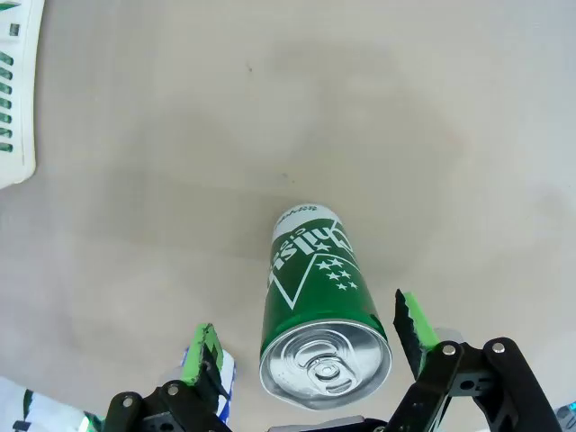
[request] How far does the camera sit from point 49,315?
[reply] About 28.1 cm.
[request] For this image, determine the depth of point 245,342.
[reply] About 28.5 cm.
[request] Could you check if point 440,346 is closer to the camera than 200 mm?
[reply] Yes.
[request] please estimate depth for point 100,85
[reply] About 19.8 cm.
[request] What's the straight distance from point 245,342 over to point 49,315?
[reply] About 22.3 cm.
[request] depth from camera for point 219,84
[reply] About 20.2 cm.
